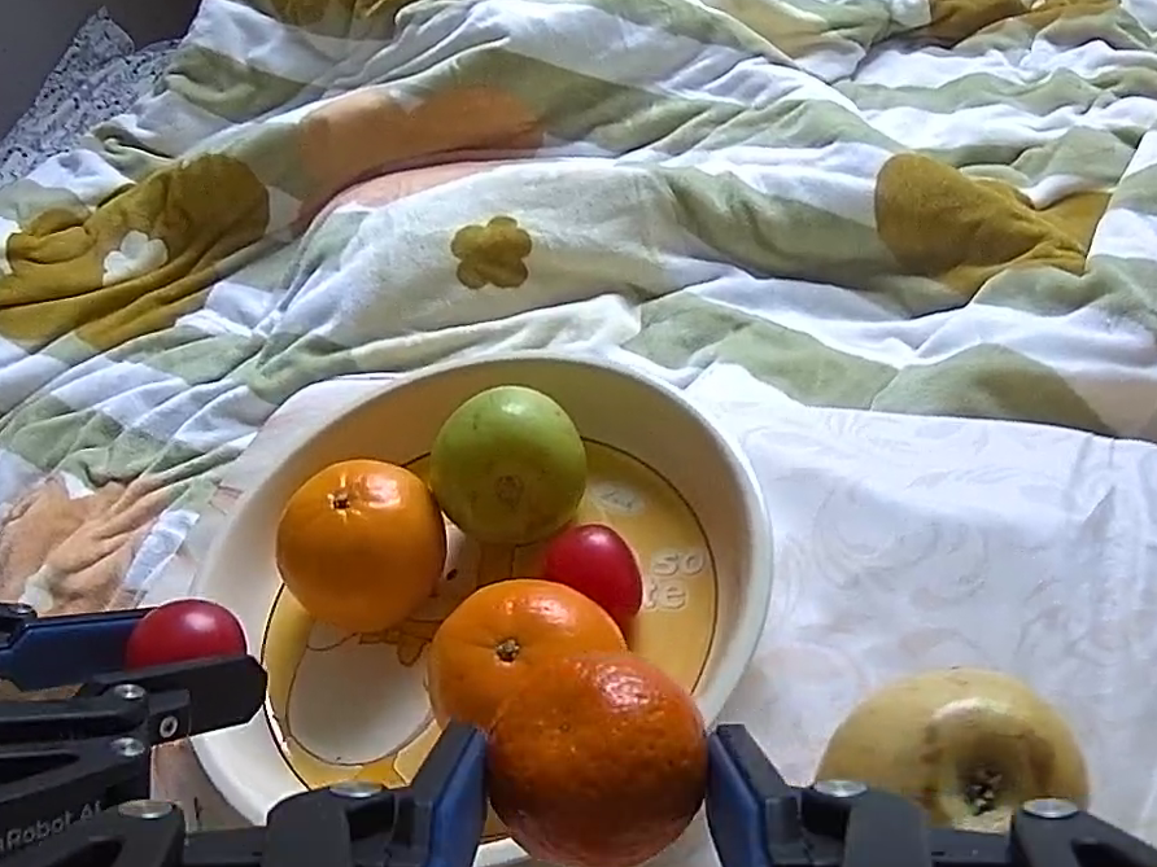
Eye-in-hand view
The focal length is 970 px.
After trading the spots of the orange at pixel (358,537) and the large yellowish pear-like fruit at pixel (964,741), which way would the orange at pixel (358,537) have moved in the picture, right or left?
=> Right
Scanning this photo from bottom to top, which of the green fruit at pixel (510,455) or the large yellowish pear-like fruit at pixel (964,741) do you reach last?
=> The green fruit
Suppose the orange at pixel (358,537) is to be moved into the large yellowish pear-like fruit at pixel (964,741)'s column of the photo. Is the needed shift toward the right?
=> Yes
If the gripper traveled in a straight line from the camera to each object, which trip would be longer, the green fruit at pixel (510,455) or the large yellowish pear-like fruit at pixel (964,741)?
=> The green fruit
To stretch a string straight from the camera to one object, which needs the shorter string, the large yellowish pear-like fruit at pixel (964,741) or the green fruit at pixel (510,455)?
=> The large yellowish pear-like fruit
